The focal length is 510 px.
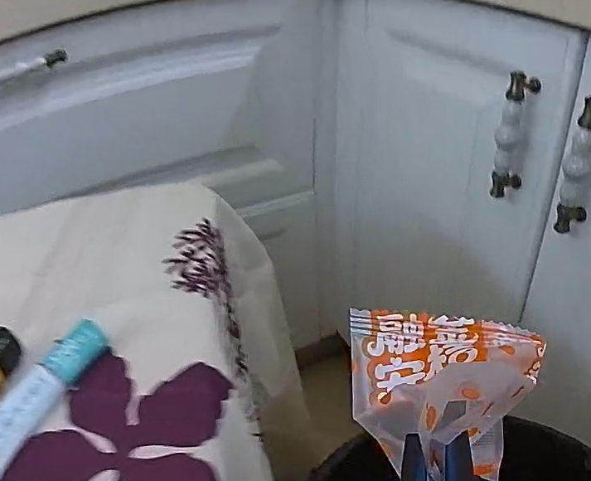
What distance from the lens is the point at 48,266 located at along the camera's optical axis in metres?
0.284

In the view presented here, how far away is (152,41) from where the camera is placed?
22.74 inches

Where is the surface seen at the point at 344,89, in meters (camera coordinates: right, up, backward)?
(0.060, 0.213, -0.693)

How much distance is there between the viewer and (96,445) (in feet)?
0.563

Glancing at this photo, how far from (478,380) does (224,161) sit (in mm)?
619

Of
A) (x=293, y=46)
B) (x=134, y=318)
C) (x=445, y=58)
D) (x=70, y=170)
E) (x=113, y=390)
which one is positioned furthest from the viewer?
(x=293, y=46)

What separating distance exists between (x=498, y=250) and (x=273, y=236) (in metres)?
0.400

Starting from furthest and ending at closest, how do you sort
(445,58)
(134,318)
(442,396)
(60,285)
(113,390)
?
1. (445,58)
2. (60,285)
3. (134,318)
4. (113,390)
5. (442,396)

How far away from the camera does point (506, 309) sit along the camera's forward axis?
1.607 feet

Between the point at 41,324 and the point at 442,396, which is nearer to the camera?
the point at 442,396

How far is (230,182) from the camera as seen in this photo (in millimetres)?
724

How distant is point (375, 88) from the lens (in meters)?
0.619

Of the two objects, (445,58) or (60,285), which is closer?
(60,285)

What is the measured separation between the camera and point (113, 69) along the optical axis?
57.5 cm

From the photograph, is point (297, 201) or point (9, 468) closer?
point (9, 468)

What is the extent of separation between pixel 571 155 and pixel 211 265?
0.883ft

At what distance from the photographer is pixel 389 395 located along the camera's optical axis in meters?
0.125

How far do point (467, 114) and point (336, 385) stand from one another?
0.605 m

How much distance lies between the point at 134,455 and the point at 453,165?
44.3 cm

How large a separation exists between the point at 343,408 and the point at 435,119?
55.9 centimetres

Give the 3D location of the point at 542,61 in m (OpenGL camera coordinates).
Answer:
(0.192, 0.156, -0.367)

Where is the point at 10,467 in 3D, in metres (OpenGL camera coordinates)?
(-0.119, -0.079, -0.164)

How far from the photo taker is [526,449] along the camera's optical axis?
352mm
